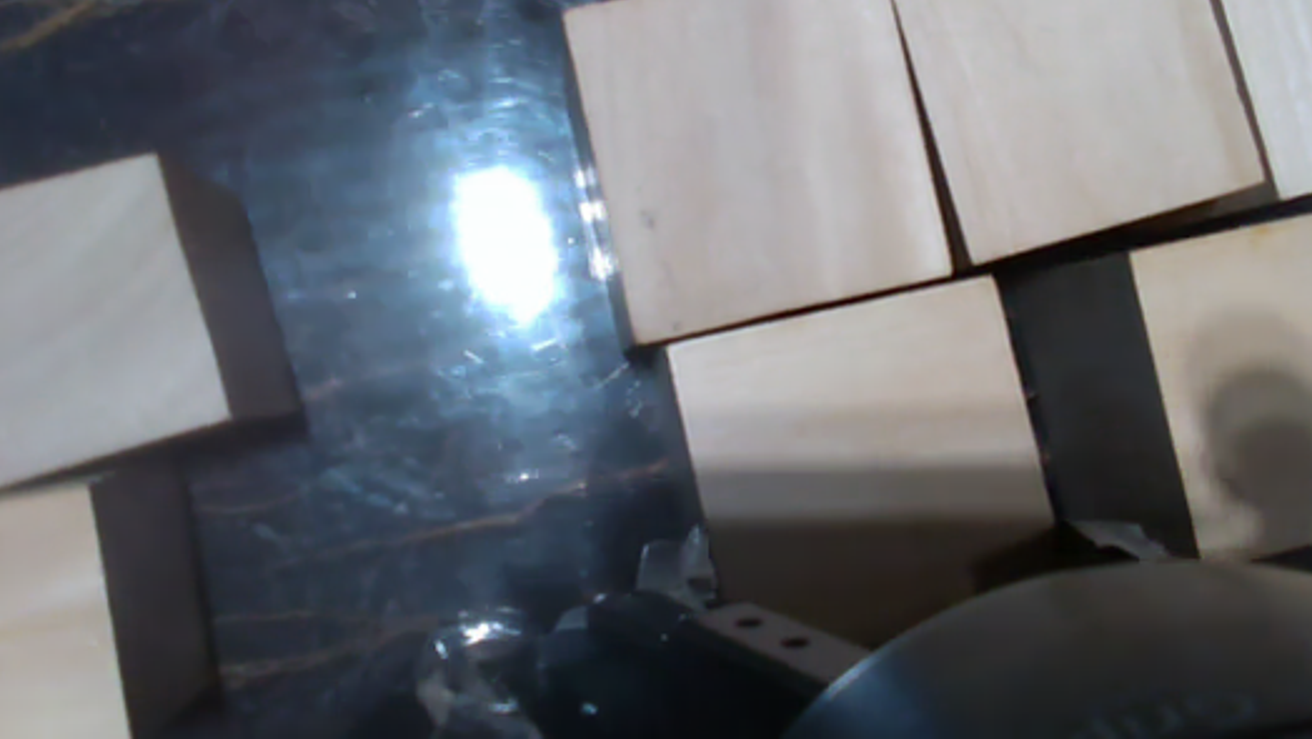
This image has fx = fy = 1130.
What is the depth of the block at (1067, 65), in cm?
21.3
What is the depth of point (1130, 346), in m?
0.212
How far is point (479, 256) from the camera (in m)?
0.251
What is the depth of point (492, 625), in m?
0.246
